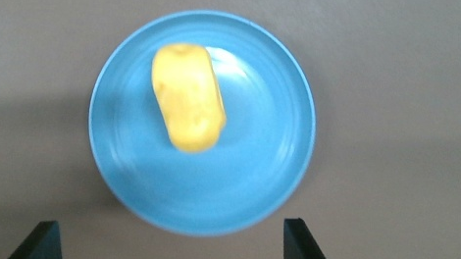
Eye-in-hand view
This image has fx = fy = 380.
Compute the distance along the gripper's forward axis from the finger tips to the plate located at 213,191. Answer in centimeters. The plate located at 213,191: 18.3 cm.
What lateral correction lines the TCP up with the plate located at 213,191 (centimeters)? Close to 2.7 cm to the right.
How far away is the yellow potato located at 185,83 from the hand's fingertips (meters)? Approximately 0.150 m.
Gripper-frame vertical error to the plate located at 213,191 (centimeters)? The up/down offset of the plate located at 213,191 from the tool axis, in the gripper's own frame, is 5.7 cm down.
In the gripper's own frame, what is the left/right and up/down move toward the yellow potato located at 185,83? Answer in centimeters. You'd move 0.3 cm to the right and 4.8 cm up.
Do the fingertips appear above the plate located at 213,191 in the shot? No.
